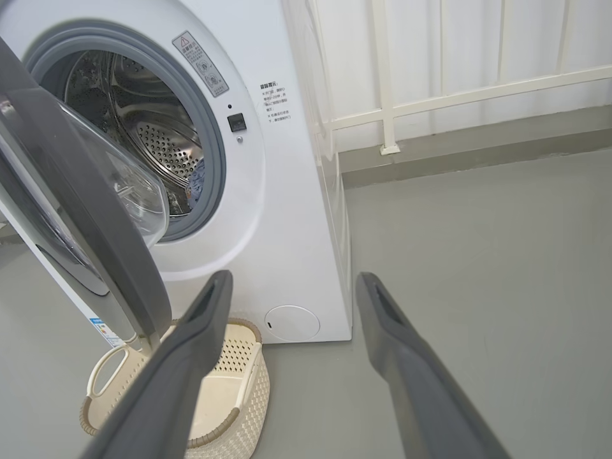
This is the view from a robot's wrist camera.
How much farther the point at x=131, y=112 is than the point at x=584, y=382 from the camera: 24 cm.
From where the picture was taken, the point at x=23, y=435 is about 56 cm away.
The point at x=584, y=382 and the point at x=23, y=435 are 100 cm apart.
